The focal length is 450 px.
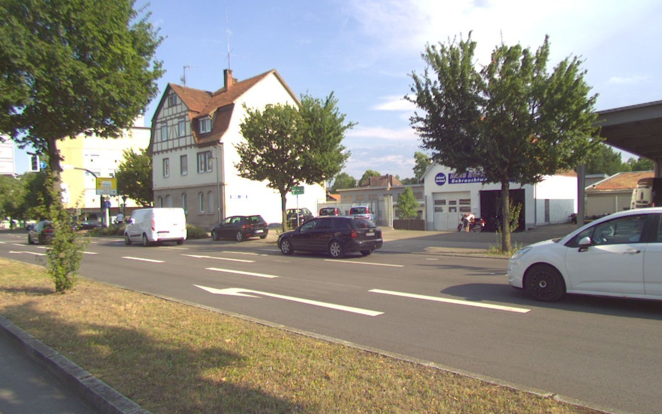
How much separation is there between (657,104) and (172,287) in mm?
16273

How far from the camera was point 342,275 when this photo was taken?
1089 centimetres

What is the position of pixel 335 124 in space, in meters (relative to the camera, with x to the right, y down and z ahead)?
(0.25, -3.92, 22.04)

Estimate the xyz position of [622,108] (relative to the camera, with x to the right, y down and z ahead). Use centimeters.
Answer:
(1027, -338, 1507)

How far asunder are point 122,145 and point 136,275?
62163mm

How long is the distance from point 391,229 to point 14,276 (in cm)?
1006

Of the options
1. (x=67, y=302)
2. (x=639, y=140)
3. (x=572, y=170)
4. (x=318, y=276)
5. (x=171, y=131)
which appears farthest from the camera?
(x=171, y=131)

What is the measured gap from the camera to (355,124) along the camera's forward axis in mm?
22951

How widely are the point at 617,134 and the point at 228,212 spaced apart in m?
24.6

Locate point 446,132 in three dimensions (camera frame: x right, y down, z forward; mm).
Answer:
(4352, -2722, 16482)

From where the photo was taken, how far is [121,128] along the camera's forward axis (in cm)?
896

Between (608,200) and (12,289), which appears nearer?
(12,289)

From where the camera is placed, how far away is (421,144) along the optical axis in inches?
654

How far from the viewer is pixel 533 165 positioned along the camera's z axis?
1560 centimetres

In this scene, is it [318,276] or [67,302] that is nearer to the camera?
[67,302]

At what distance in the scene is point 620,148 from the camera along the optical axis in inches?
843

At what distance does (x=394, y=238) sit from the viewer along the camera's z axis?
14480mm

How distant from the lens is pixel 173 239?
22.8 m

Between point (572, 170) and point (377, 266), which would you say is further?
point (572, 170)

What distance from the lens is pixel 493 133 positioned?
14.7 metres

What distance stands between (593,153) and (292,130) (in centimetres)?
1346

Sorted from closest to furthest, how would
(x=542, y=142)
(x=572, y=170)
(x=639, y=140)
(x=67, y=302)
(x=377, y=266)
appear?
(x=67, y=302)
(x=377, y=266)
(x=542, y=142)
(x=572, y=170)
(x=639, y=140)

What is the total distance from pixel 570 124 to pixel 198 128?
28391 mm
